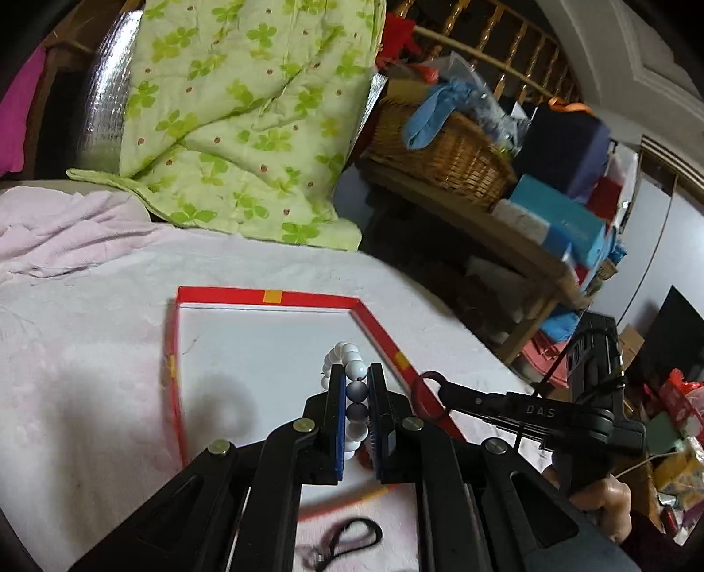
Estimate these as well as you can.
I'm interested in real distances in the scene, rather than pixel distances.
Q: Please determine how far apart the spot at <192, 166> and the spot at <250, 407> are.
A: 0.658 m.
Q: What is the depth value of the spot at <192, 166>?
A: 0.584 m.
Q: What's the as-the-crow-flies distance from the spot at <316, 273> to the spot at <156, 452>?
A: 0.427 m.
